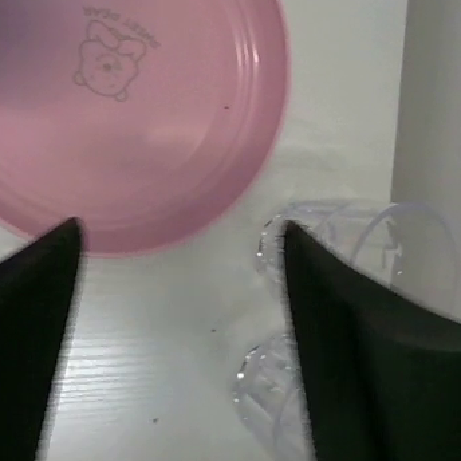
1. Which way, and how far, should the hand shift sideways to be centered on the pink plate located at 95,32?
5.0 centimetres to the left
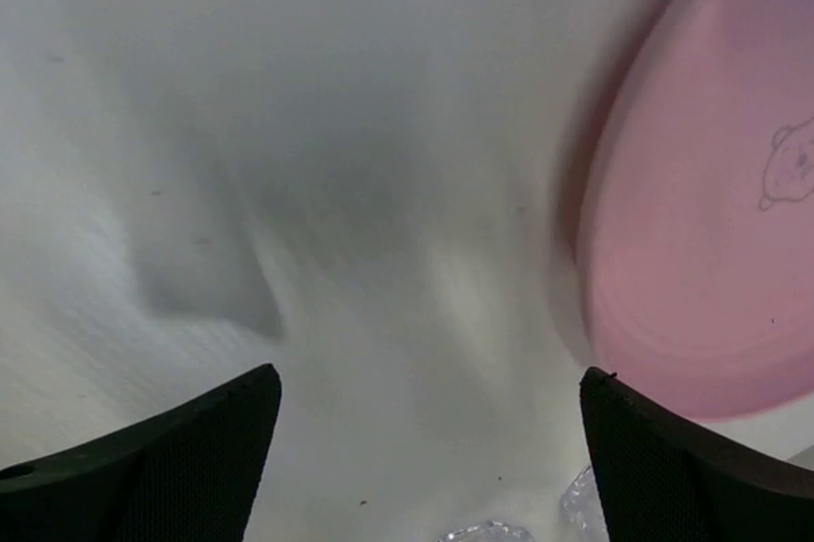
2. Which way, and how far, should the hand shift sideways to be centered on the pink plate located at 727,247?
10.6 centimetres to the right
